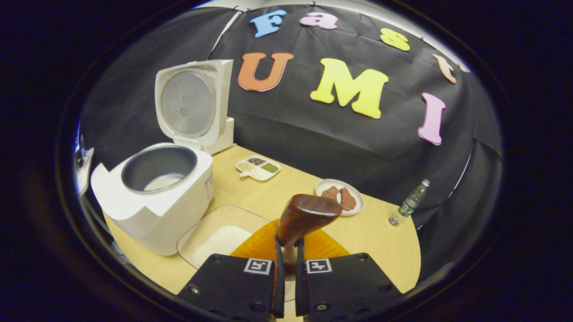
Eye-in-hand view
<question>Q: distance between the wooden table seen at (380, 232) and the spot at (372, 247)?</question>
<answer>3.7 in</answer>
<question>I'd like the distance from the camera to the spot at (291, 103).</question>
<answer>26.2 in</answer>
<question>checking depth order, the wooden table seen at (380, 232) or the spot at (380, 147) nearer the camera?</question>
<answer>The wooden table seen at (380, 232)</answer>
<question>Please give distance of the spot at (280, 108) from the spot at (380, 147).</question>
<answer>21.7 in</answer>
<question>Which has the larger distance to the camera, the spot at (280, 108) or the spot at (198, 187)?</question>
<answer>The spot at (280, 108)</answer>
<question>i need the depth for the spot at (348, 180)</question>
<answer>28.0 in</answer>
